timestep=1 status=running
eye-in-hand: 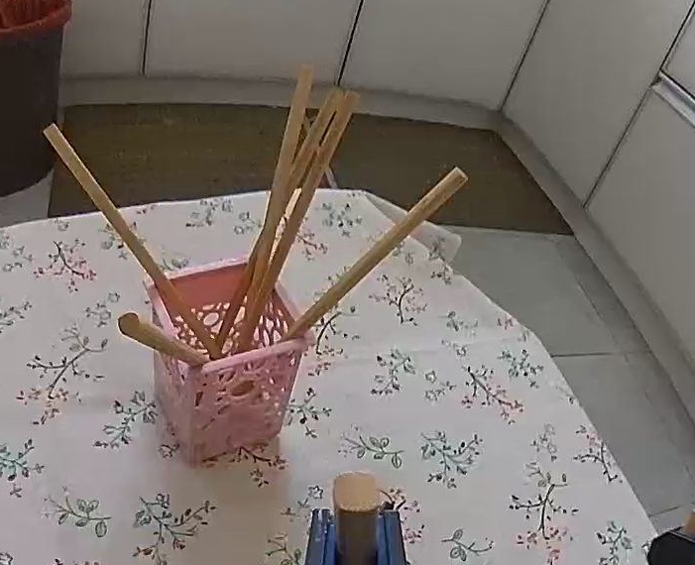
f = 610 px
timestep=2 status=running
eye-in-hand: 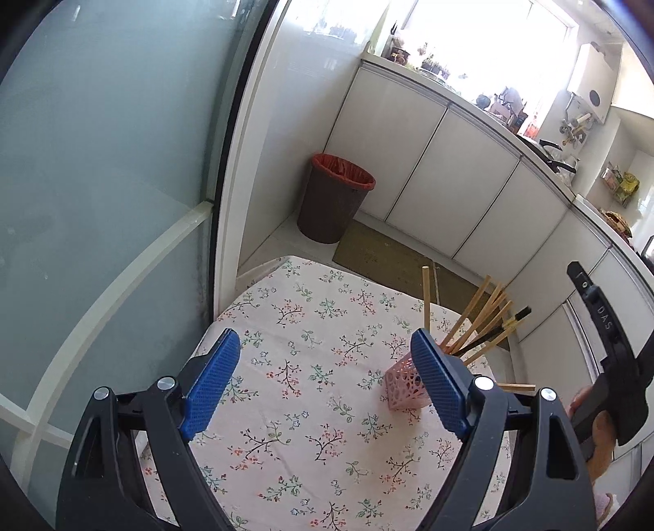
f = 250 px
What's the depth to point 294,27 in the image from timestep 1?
1133 mm
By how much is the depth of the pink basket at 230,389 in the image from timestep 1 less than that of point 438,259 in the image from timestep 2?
894 mm
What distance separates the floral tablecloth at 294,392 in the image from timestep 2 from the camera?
316 mm
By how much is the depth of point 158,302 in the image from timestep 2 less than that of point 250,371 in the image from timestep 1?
114 mm
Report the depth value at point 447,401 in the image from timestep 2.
72 mm
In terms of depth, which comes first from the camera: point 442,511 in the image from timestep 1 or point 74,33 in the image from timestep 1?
point 442,511 in the image from timestep 1
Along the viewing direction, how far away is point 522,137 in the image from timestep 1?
1355 mm
